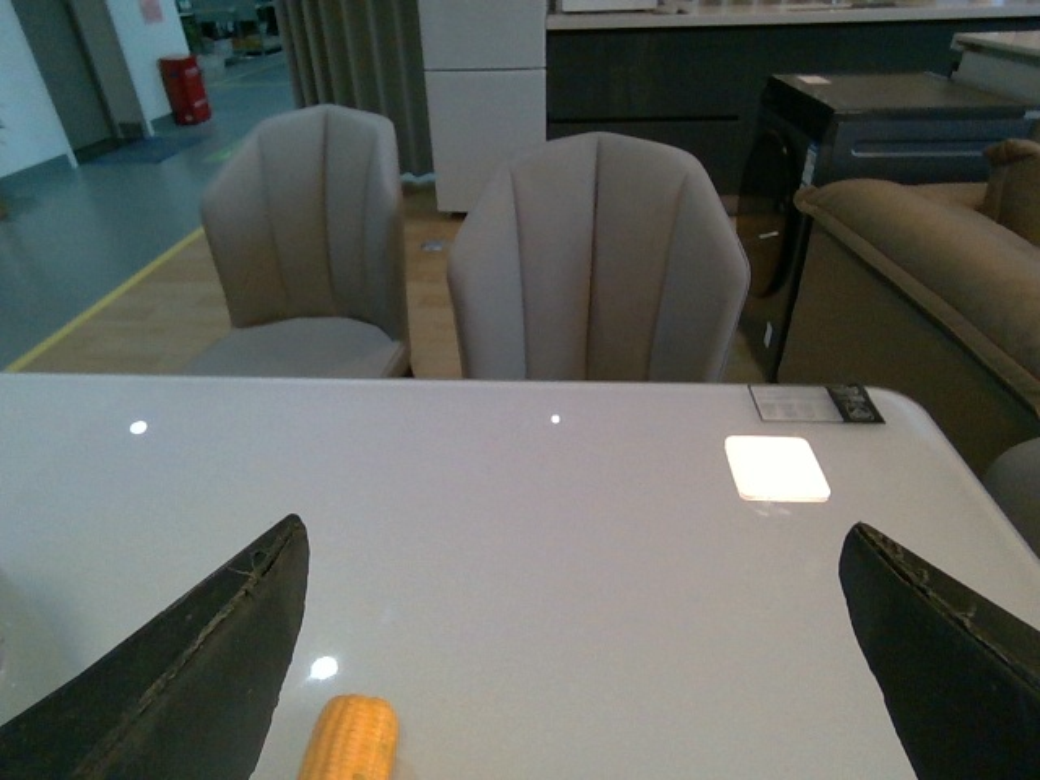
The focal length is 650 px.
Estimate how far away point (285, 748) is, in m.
0.411
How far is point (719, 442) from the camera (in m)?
0.715
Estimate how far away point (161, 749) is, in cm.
6.6
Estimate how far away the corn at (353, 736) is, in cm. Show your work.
Real size ~ 5.0 cm
Opposite edges: (311, 736), (395, 736)
Size in the image = 395 - 311 = 84 px
Depth = focal length * real size / size in the image = 650 * 5.0 / 84 = 38.7 cm
